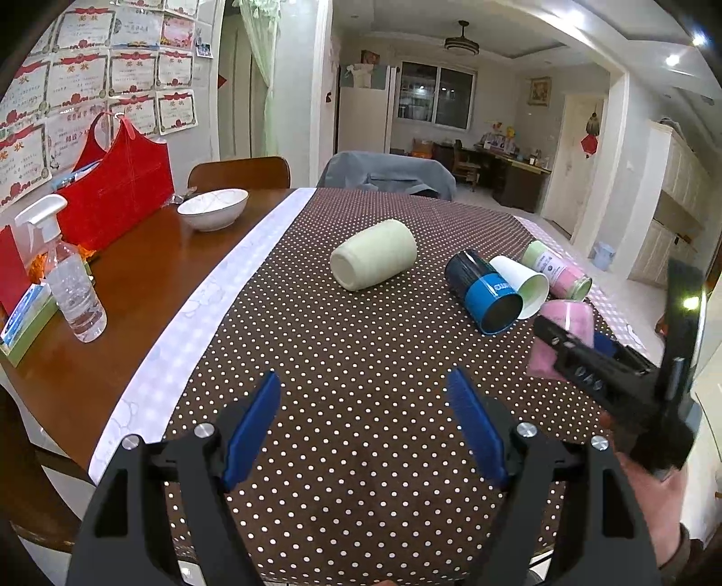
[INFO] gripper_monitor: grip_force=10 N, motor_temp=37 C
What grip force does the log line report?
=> The log line reports a grip force of 10 N.
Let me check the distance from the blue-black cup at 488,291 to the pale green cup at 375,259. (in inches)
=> 5.7
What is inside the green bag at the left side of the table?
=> The bag at the left side of the table is red, not green.
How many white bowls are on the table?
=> One bowl
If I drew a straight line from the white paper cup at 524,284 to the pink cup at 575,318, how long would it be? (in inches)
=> 6.9
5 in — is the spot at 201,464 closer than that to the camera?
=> Yes.
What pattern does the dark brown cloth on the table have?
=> It has a pattern of small white polka dots.
